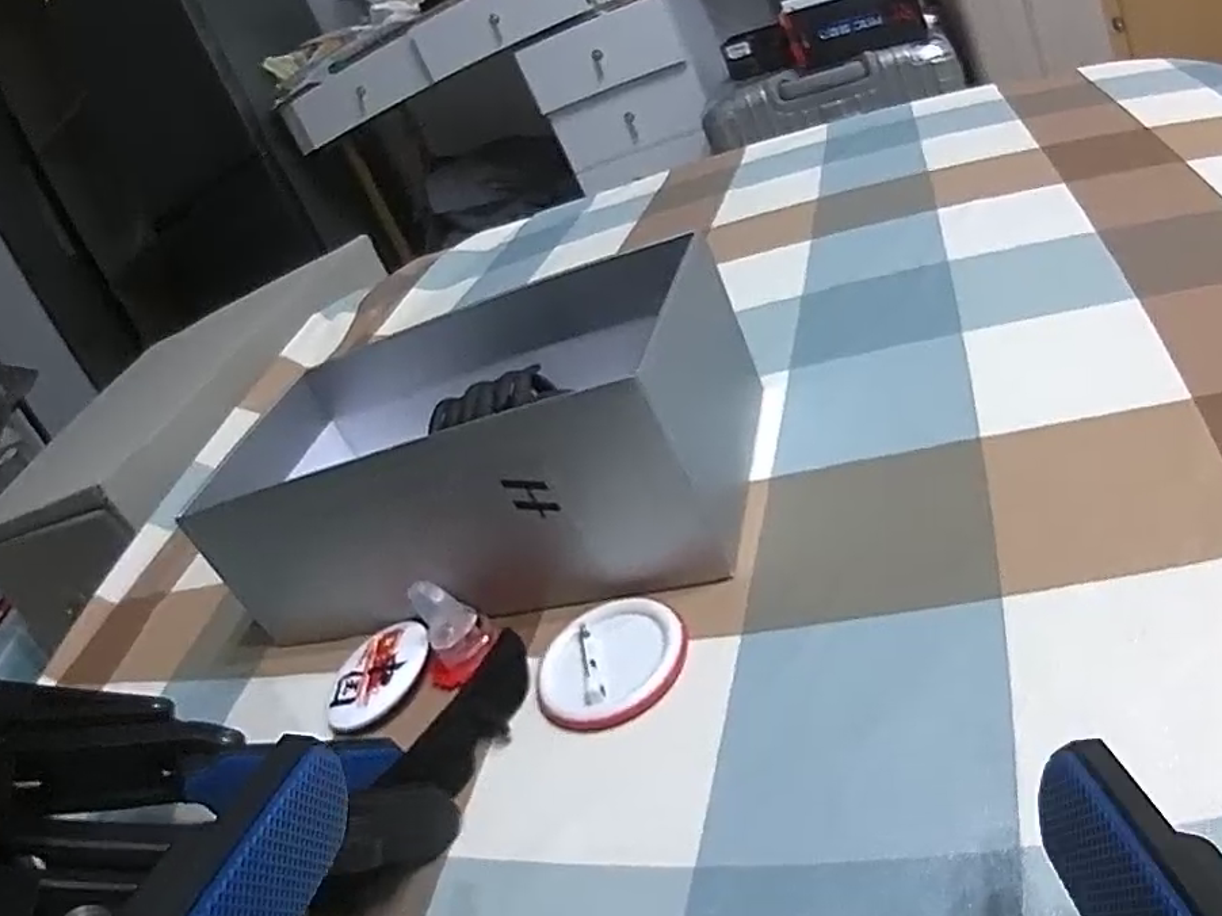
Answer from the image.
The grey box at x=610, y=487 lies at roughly 8.1 inches from the camera.
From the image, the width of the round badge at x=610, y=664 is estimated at 1.6 inches.
